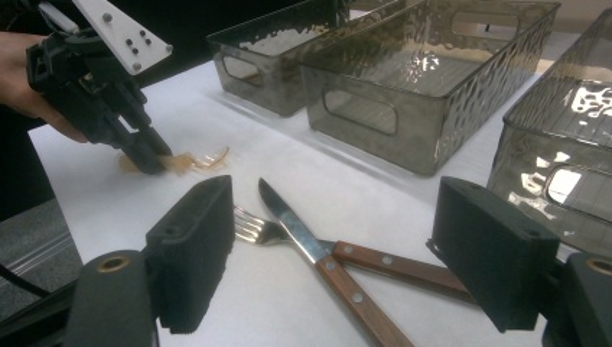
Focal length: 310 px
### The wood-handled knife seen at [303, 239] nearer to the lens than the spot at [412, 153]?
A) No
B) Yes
B)

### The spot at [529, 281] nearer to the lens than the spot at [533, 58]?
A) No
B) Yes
B)

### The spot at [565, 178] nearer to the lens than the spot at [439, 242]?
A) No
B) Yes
A)

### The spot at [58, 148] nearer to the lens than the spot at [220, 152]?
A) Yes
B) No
B)

